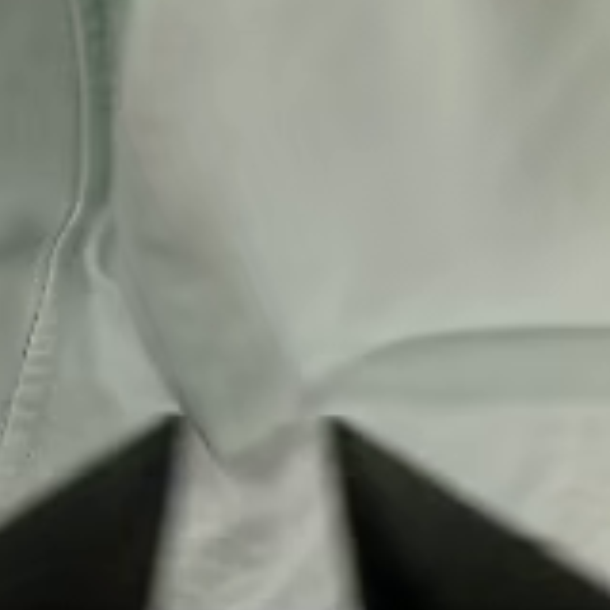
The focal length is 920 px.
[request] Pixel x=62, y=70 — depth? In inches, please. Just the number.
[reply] 6.4
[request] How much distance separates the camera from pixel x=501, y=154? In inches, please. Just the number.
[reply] 8.0
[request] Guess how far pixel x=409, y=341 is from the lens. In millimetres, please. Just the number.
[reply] 226
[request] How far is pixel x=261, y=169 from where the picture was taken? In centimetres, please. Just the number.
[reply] 18.7
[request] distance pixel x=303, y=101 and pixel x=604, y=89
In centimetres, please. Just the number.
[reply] 7.0
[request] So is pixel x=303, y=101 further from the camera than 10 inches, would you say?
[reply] no
